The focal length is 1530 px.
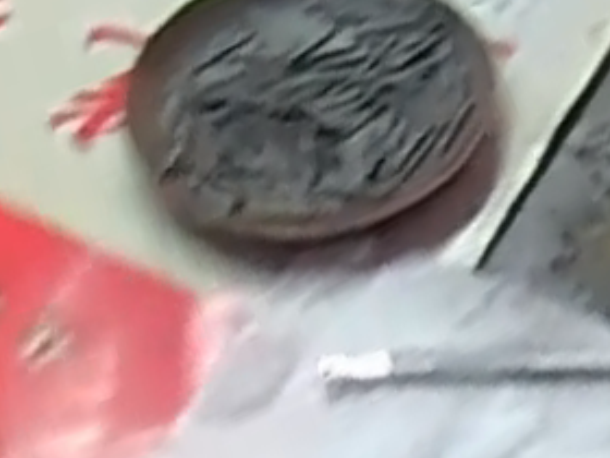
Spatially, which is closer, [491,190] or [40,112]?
[491,190]

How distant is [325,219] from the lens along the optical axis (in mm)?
461

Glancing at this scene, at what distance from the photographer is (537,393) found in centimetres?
41.5

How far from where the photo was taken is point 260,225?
465 mm

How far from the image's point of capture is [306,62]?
0.507 metres

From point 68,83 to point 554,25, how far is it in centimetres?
16.8

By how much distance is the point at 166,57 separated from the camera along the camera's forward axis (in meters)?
0.508

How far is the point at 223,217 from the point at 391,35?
0.091 meters

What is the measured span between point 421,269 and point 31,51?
17.2 cm

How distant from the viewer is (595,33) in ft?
1.658

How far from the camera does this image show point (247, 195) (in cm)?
46.9

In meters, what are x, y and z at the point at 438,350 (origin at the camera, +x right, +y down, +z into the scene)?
(0.037, 0.033, 0.426)

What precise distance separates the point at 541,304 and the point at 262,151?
0.102m

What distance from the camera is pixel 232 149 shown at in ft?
1.576

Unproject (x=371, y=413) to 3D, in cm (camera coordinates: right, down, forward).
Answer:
(1.8, 4.9, 41.8)

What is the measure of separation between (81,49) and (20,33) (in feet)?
0.078

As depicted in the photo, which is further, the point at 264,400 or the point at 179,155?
the point at 179,155

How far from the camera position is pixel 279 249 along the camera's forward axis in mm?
459

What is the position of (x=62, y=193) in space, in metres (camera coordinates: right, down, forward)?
(-0.078, -0.012, 0.494)

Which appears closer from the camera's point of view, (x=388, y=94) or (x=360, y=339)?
(x=360, y=339)

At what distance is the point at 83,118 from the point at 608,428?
0.207 metres
